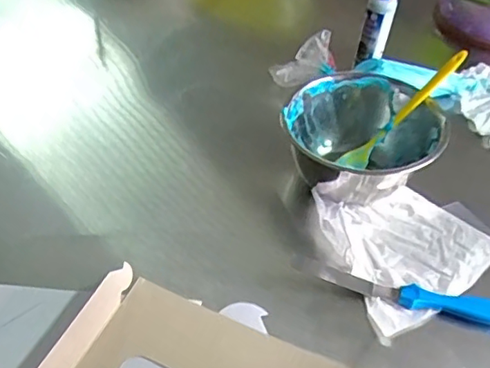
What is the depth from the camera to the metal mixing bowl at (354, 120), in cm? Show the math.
Edge pixels: (282, 129), (449, 129)
True size across the line of sight: about 19.5 cm
Apparent size = 449 - 282 = 167 px
Focal length: about 530 px
Depth = focal length * true size / apparent size = 530 * 19.5 / 167 = 61.9 cm
